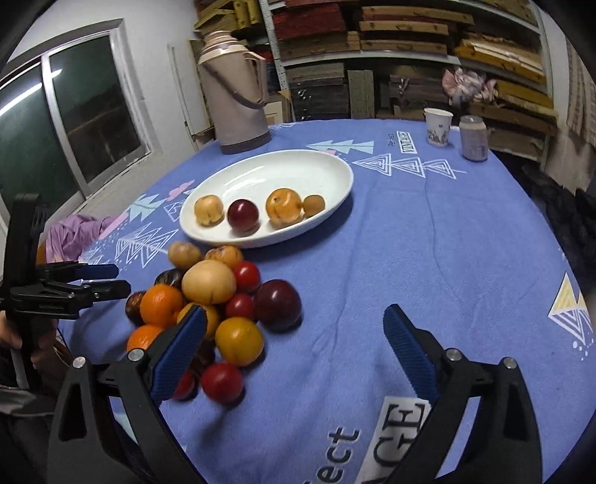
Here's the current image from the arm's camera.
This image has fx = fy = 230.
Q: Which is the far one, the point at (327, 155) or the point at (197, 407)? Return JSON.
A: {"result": "point at (327, 155)"}
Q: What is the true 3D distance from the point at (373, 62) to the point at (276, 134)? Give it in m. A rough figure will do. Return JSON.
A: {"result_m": 1.03}
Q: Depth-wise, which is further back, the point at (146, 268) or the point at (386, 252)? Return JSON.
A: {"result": "point at (146, 268)"}
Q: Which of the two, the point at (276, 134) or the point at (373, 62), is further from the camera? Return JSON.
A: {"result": "point at (373, 62)"}
